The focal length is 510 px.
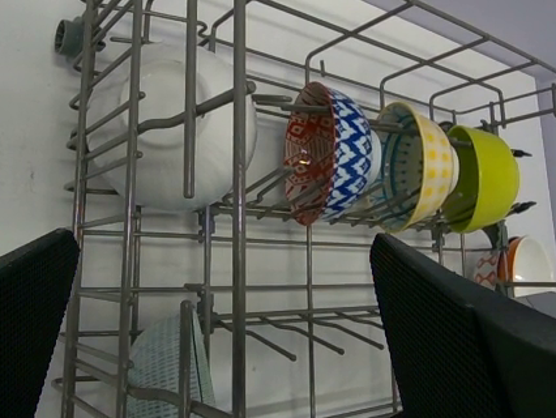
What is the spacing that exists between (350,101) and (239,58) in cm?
21.9

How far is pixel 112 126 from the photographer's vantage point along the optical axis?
0.973 ft

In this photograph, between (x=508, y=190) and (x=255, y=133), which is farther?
(x=508, y=190)

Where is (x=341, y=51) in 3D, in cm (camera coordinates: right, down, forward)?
(7.2, -17.9, 57.8)

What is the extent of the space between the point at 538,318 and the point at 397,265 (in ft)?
0.14

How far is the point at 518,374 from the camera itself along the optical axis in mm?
74

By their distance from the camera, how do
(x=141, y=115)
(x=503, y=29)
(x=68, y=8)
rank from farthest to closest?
1. (x=503, y=29)
2. (x=68, y=8)
3. (x=141, y=115)

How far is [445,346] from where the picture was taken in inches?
3.89

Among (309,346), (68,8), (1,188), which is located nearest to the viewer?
(1,188)

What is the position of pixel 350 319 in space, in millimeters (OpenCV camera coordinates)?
(70, 107, 514)

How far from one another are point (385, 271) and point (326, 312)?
1.216ft

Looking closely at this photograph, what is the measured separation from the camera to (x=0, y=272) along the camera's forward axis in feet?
0.34

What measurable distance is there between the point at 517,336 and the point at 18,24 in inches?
15.65

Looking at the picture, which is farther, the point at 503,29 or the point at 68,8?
the point at 503,29

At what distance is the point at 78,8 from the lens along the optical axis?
1.293ft

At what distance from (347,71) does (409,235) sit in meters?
0.20

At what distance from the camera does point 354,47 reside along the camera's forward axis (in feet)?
1.95

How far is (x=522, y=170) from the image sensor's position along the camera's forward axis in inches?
32.21

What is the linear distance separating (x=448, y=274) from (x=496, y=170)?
431 millimetres

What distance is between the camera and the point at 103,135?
12.11 inches

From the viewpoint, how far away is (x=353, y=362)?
52.1 centimetres

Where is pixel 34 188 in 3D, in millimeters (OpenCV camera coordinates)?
(-177, -15, 360)
